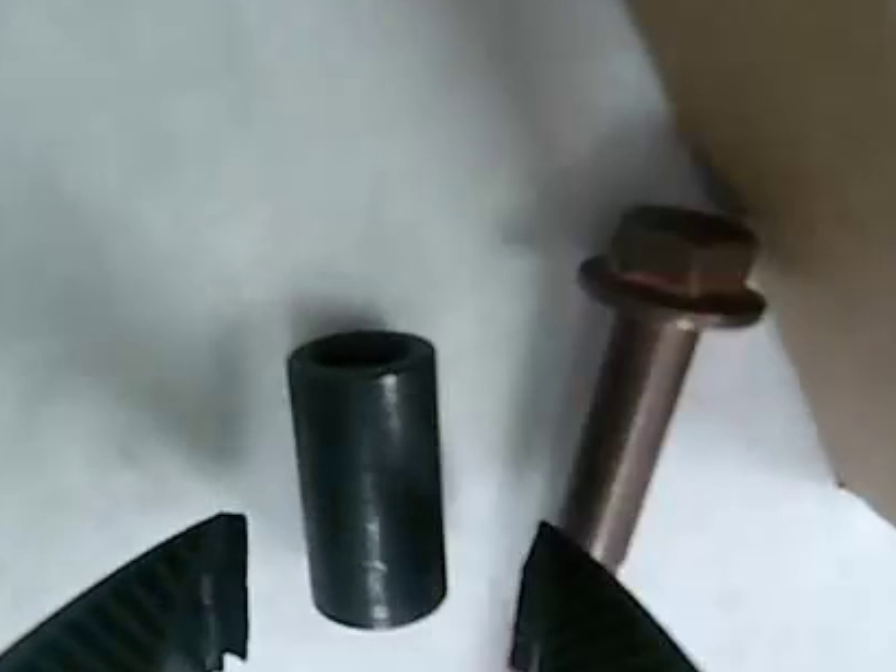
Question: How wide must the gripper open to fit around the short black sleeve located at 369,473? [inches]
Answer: 0.7 in

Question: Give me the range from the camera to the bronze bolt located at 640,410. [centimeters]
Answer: 12.3 cm

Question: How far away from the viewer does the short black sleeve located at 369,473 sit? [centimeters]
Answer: 11.6 cm

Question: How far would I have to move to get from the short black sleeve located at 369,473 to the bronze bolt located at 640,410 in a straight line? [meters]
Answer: 0.036 m

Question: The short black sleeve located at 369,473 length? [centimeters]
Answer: 3.8 cm

